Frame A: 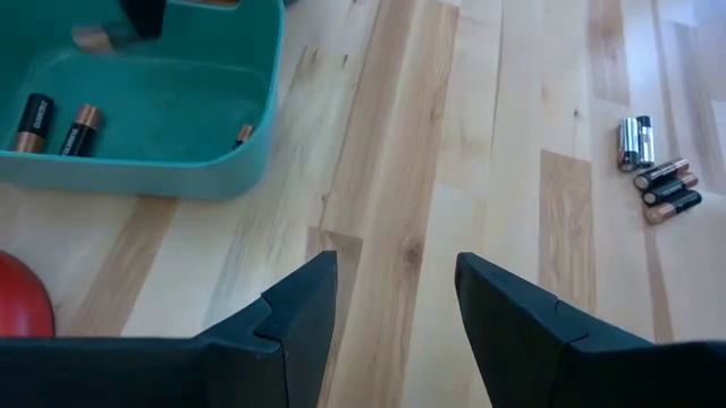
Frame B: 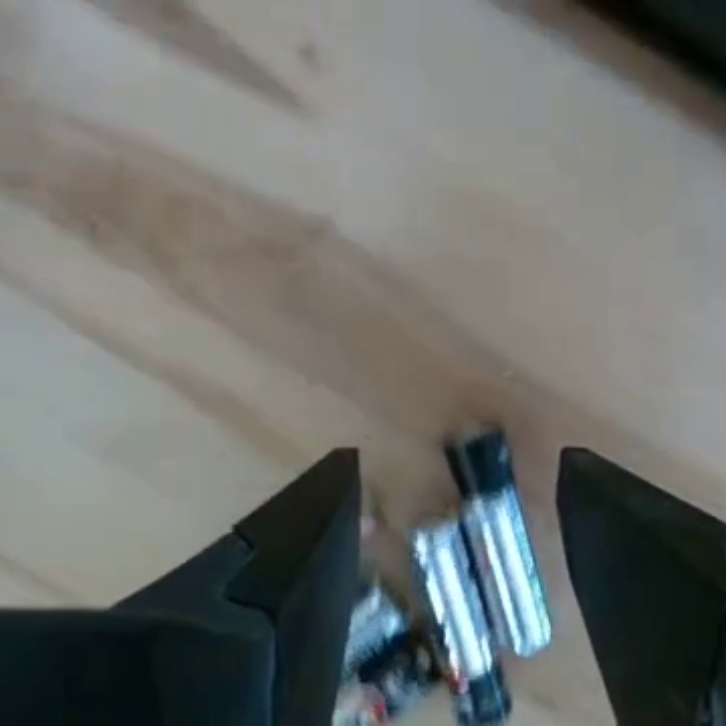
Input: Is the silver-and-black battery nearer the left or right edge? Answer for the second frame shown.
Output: right
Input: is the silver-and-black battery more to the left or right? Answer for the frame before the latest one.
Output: right
